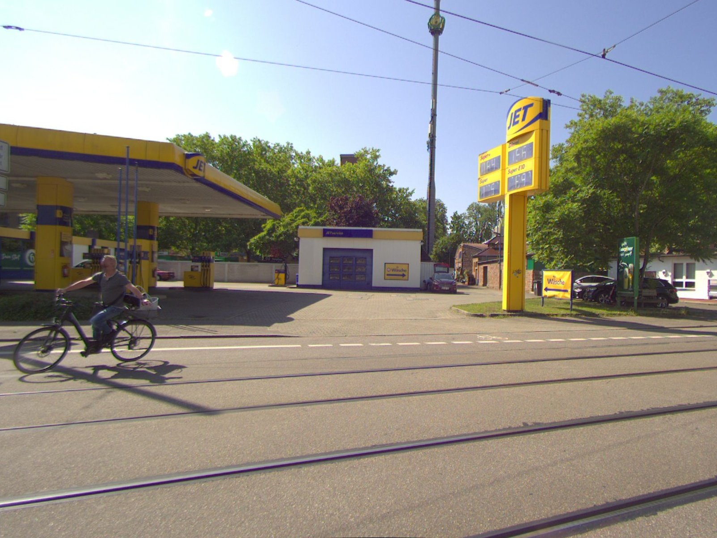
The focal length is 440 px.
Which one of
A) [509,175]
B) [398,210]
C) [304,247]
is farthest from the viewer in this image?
[398,210]

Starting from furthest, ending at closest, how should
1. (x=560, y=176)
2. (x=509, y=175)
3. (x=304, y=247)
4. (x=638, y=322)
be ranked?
1. (x=304, y=247)
2. (x=560, y=176)
3. (x=509, y=175)
4. (x=638, y=322)

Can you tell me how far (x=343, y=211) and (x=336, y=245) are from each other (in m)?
13.9

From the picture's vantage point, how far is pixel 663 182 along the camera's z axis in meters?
21.7

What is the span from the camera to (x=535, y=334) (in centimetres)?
1147

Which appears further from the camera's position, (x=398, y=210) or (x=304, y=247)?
(x=398, y=210)

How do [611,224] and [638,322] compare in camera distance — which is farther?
[611,224]

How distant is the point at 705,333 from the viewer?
12.0 m

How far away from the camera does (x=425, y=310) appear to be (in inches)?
694

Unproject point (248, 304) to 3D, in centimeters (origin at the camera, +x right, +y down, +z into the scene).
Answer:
(-419, 131, 1721)

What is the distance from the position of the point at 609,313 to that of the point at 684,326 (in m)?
3.55

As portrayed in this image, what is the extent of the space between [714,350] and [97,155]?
18.0 meters

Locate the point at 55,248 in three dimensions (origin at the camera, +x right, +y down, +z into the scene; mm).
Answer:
(-12286, -796, 18669)

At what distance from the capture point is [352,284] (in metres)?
33.5

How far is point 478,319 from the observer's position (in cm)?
1487

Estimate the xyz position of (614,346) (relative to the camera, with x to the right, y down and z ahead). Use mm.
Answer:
(5753, 1670, 9601)

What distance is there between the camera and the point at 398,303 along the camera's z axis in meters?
20.1

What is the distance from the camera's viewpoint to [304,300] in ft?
65.6

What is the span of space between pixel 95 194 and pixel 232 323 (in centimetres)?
1699

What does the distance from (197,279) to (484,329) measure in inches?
713

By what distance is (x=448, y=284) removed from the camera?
31.4 metres

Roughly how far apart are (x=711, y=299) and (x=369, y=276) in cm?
2281

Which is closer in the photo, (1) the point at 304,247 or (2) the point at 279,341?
(2) the point at 279,341
